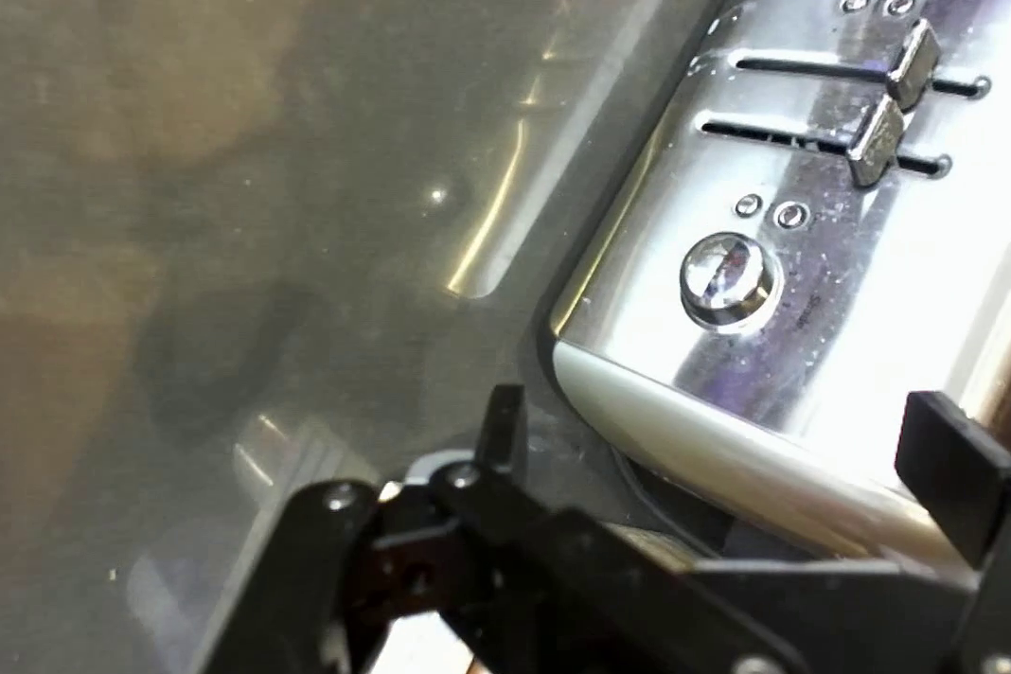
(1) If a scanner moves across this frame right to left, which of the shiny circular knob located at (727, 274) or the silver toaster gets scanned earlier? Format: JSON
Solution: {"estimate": "the silver toaster"}
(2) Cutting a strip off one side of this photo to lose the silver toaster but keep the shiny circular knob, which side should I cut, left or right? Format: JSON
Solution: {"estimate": "right"}
